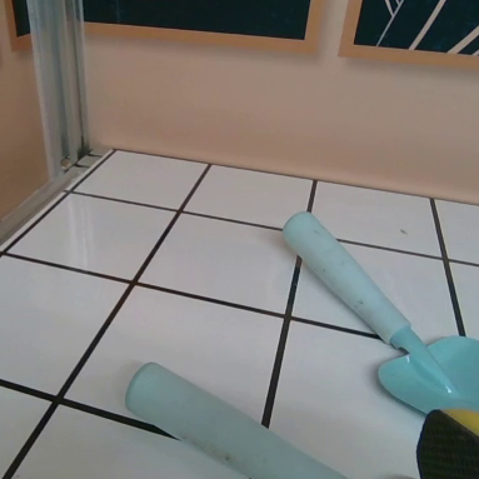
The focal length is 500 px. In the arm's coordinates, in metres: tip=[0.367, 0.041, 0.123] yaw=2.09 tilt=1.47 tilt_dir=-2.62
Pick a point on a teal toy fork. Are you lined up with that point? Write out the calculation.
Teal toy fork: at (250, 443)
Where the gripper would land if lowered vertically: below the image
Gap right in the image ≈ 0.033 m
Gap up in the image ≈ 0.070 m
Image right, in the arm's axes = (cos(yaw), sin(yaw)) = (cos(2.09), sin(2.09)) = (-0.496, 0.868)
Image up, in the arm's axes = (-sin(yaw), cos(yaw)) = (-0.868, -0.496)
Move = gap right × image right + gap up × image up = 0.033 × (-0.496, 0.868) + 0.070 × (-0.868, -0.496) = (-0.077, -0.006) m
New position = tip + move = (0.367, 0.041) + (-0.077, -0.006) = (0.290, 0.035) m
Length of the move = √((-0.077)² + (-0.006)²) = 0.077 m
Lined up (within 0.02 m)? 0.077 ≥ 0.02, so no
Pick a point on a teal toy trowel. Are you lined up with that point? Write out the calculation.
Teal toy trowel: at (388, 312)
Where the gripper would land if lowered vertically: below the image
Gap right in the image ≈ 0.122 m
Gap up in the image ≈ 0.159 m
Image right, in the arm's axes = (cos(yaw), sin(yaw)) = (cos(2.09), sin(2.09)) = (-0.496, 0.868)
Image up, in the arm's axes = (-sin(yaw), cos(yaw)) = (-0.868, -0.496)
Move = gap right × image right + gap up × image up = 0.122 × (-0.496, 0.868) + 0.159 × (-0.868, -0.496) = (-0.199, 0.027) m
New position = tip + move = (0.367, 0.041) + (-0.199, 0.027) = (0.168, 0.068) m
Length of the move = √((-0.199)² + 0.027²) = 0.201 m
Lined up (within 0.02 m)? 0.201 ≥ 0.02, so no
